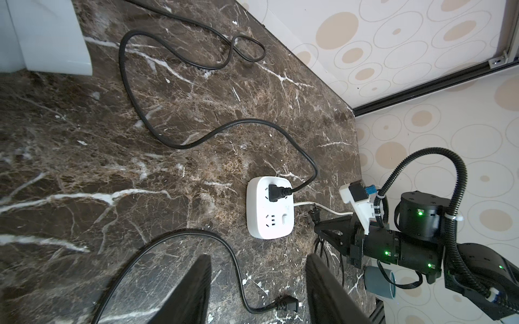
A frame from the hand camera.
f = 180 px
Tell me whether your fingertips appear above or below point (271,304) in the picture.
Above.

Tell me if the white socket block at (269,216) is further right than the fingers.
Yes.

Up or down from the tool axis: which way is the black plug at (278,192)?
Down.

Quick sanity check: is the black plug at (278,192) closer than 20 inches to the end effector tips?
Yes.

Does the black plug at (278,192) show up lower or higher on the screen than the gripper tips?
Higher.

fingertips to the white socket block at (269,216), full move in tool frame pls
0.8 inches to the right, 4.8 inches down and 6.6 inches forward.

